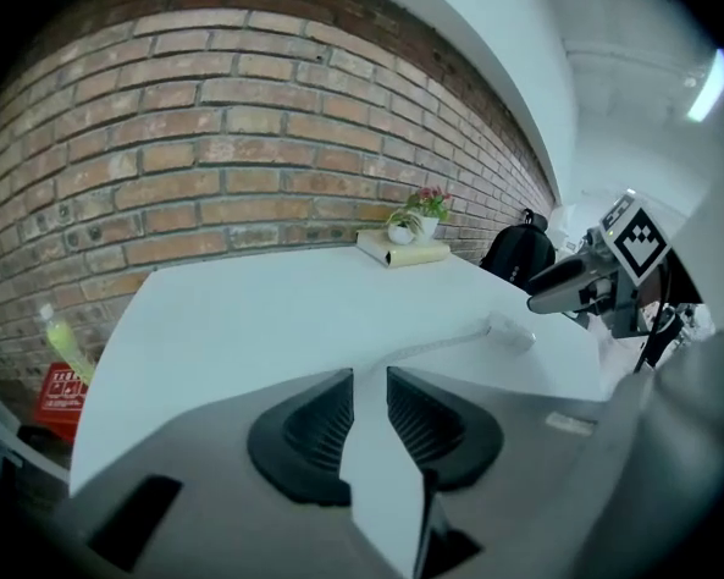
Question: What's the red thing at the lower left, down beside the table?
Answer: It's a red box or crate with white writing on it.

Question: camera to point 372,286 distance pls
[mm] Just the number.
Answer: 329

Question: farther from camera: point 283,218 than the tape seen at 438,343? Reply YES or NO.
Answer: YES.

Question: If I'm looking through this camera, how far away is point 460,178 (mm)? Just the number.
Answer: 589

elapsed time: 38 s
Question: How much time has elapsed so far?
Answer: 38 s have elapsed.

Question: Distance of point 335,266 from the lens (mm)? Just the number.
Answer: 375

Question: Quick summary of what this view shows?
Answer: A wrist-style fisheye view past a gripper's dark ribbed fingers shows a white table against a brick wall, with small potted plants on a yellowish book-like object at the back and another gripper with a black-and-white marker on the right.

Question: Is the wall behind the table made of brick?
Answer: Yes, it's a brick wall.

